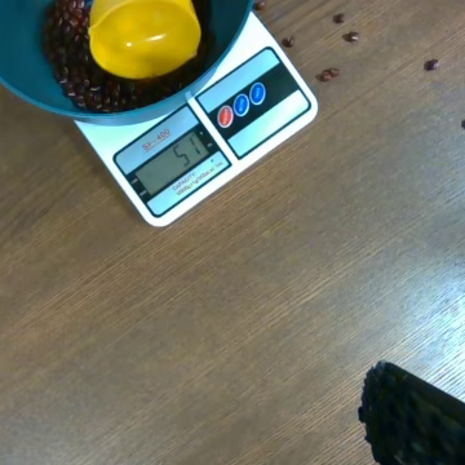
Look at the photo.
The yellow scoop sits 21.0 centimetres from the gripper's fingertips.
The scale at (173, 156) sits 22.6 centimetres from the gripper's fingertips.
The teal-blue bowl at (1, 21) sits 25.7 centimetres from the gripper's fingertips.
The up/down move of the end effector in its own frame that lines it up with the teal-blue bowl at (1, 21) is 7.7 centimetres up.
